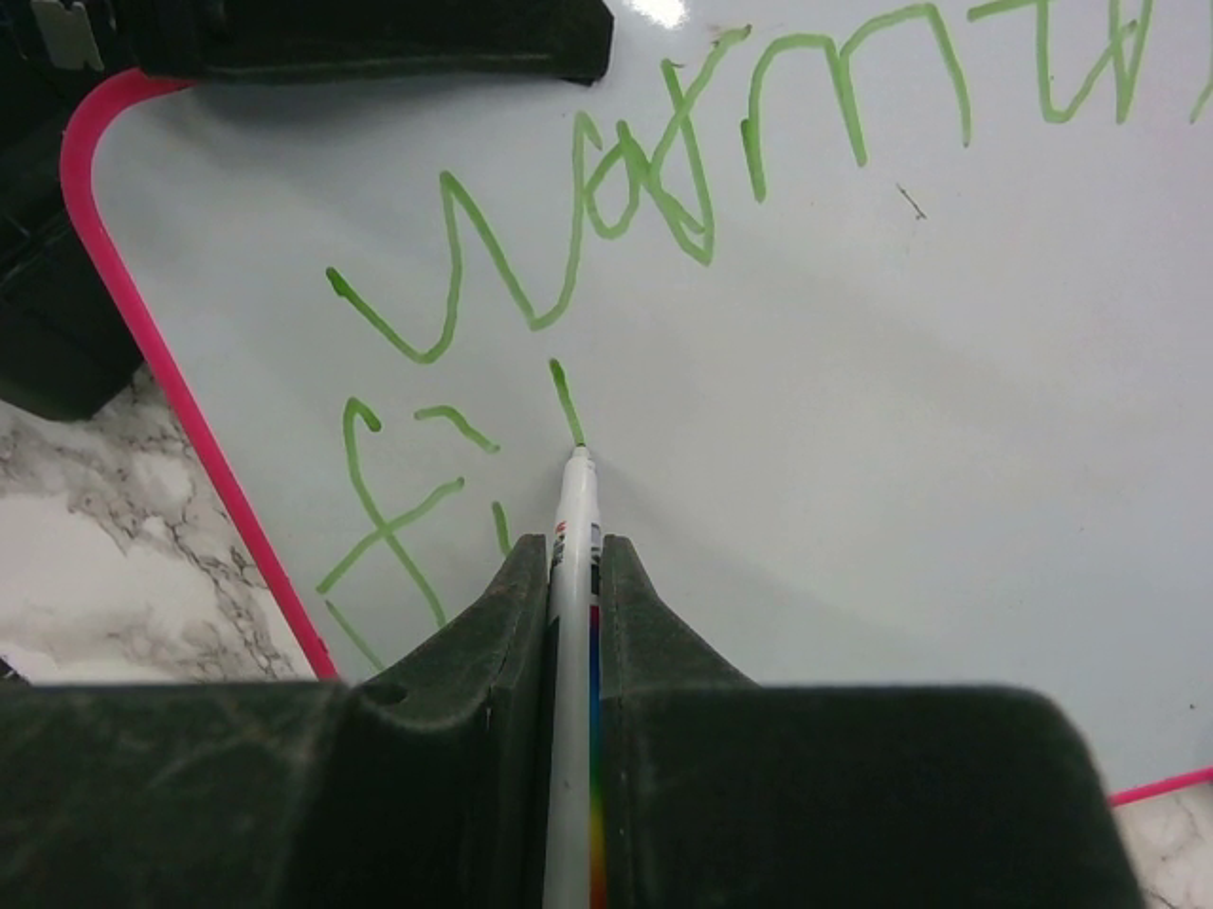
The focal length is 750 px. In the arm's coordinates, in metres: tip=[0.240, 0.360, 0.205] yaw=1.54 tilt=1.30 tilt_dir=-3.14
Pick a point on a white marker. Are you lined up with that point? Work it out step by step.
White marker: pixel (571, 569)
Where the gripper would land if lowered vertically: (581, 557)
Gap right in the picture ≈ 0.001 m
Gap up in the picture ≈ -0.008 m
Picture right, in the arm's axes = (cos(yaw), sin(yaw)) = (cos(1.54), sin(1.54)) = (0.031, 1.000)
Picture up, in the arm's axes = (-sin(yaw), cos(yaw)) = (-1.000, 0.031)
Move = gap right · picture right + gap up · picture up = 0.001 · (0.031, 1.000) + (-0.008) · (-1.000, 0.031) = (0.008, 0.001) m
New position = tip + move = (0.240, 0.360) + (0.008, 0.001) = (0.248, 0.361) m
Length of the move = √(0.008² + 0.001²) = 0.008 m
Lined up (within 0.02 m)? 0.008 < 0.02, so yes
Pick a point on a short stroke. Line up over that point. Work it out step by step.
Short stroke: pixel (410, 504)
Where the gripper would land if lowered vertically: (581, 557)
Gap right in the picture ≈ -0.047 m
Gap up in the picture ≈ 0.023 m
Picture right, in the arm's axes = (cos(yaw), sin(yaw)) = (cos(1.54), sin(1.54)) = (0.031, 1.000)
Picture up, in the arm's axes = (-sin(yaw), cos(yaw)) = (-1.000, 0.031)
Move = gap right · picture right + gap up · picture up = -0.047 · (0.031, 1.000) + 0.023 · (-1.000, 0.031) = (-0.024, -0.046) m
New position = tip + move = (0.240, 0.360) + (-0.024, -0.046) = (0.216, 0.314) m
Length of the move = √((-0.024)² + (-0.046)²) = 0.052 m
Already lined up (within 0.02 m)? 0.052 ≥ 0.02, so no
